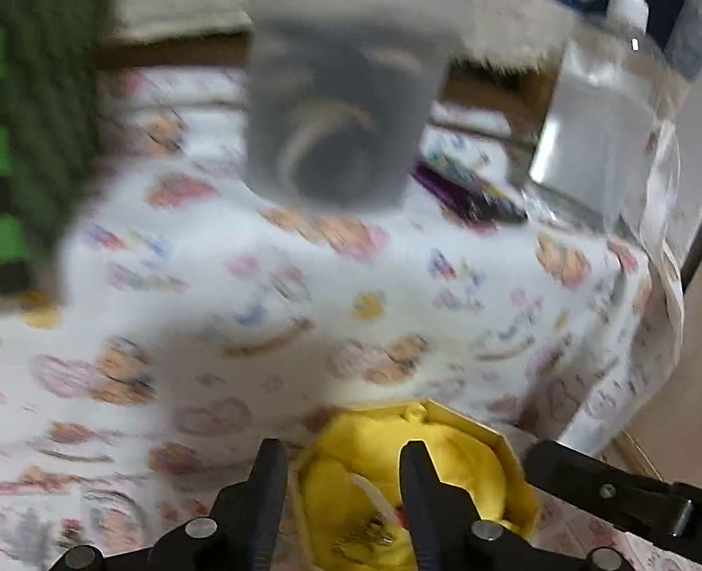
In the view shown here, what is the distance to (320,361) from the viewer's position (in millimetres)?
185

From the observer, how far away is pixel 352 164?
0.516 ft

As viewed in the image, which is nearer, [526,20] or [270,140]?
[270,140]

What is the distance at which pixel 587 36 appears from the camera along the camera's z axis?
191mm

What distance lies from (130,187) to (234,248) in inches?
2.51

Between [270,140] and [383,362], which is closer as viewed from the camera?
[270,140]

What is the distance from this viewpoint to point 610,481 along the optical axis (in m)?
0.11

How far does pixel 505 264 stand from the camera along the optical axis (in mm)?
183

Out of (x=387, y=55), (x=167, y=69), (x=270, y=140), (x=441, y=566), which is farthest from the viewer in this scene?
(x=167, y=69)

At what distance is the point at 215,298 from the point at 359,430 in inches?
4.09

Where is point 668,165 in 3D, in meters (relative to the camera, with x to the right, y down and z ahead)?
(0.231, -0.099, 0.227)

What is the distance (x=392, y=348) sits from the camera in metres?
0.20

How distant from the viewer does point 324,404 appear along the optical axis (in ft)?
0.67

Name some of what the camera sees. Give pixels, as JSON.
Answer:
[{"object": "clear pump bottle", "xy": [596, 120]}, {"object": "octagonal cream box", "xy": [517, 484]}]

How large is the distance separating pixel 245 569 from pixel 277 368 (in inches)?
4.60

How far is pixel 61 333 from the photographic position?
0.407 feet

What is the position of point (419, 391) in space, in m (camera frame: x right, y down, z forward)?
(0.039, 0.060, 0.227)

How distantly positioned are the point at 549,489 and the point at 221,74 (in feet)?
0.83
